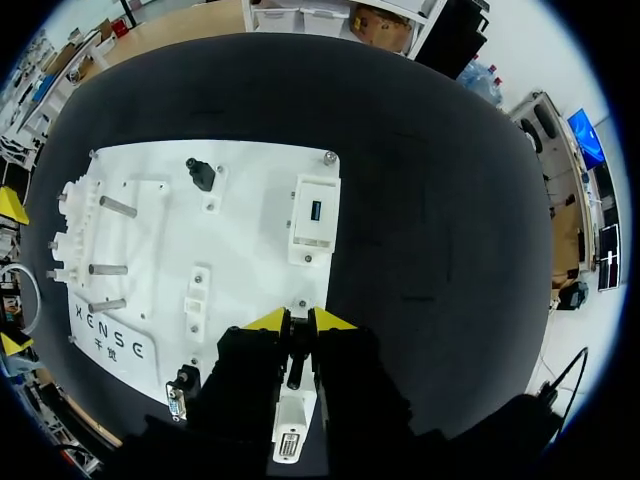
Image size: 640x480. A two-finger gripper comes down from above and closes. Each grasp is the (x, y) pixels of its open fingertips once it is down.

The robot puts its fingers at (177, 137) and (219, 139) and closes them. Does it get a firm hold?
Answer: No

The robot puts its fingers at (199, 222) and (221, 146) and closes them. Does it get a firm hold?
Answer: Yes

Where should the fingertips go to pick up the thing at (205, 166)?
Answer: [[180, 202], [242, 167]]

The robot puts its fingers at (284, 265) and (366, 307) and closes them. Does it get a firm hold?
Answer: No

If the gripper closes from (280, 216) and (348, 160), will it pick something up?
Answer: No

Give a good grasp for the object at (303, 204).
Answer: [[275, 216], [349, 225]]

